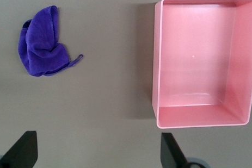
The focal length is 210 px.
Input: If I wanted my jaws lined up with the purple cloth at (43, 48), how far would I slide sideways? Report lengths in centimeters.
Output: 15.7cm to the left
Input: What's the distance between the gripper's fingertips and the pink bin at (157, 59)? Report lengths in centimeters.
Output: Around 37.8cm
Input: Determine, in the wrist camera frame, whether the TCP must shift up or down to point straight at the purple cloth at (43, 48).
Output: Up
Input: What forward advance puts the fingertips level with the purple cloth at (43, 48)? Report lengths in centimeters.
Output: Around 35.2cm
